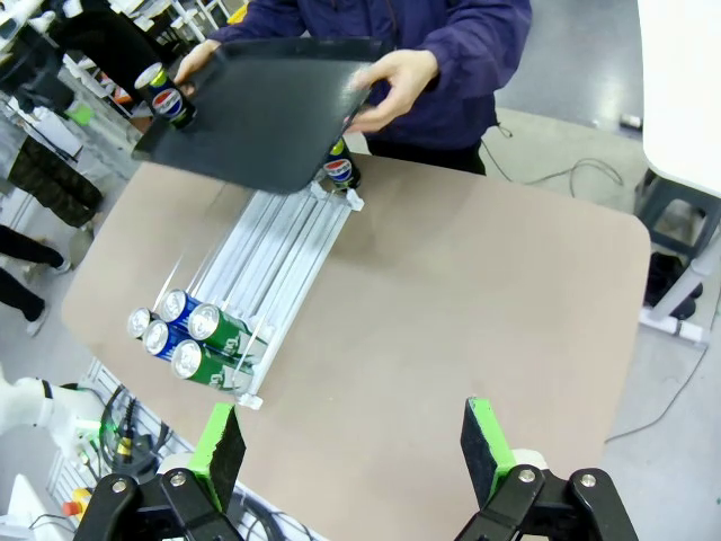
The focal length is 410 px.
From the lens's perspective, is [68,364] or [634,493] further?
[68,364]

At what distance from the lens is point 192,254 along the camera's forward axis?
0.775 meters

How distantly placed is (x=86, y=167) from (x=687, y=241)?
4077mm

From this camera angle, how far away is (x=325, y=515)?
49.9 cm

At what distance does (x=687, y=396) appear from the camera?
3.558 feet

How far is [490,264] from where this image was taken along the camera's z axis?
570mm

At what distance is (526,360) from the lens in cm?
50.2

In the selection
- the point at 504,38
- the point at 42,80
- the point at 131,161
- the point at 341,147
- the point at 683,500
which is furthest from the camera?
the point at 131,161

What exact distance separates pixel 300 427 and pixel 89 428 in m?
0.646

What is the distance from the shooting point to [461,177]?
0.642 meters

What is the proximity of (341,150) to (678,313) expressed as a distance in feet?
4.414

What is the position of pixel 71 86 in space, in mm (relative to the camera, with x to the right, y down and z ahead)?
(-1517, -1014, 1588)

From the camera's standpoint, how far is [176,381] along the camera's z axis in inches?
26.27

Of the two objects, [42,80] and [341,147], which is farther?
[341,147]

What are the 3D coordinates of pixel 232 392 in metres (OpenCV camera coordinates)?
(-0.196, 0.171, 0.588)

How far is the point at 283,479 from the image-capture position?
21.18 inches

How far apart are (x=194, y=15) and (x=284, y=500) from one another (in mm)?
3421

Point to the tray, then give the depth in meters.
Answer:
(270,102), 0.519 meters
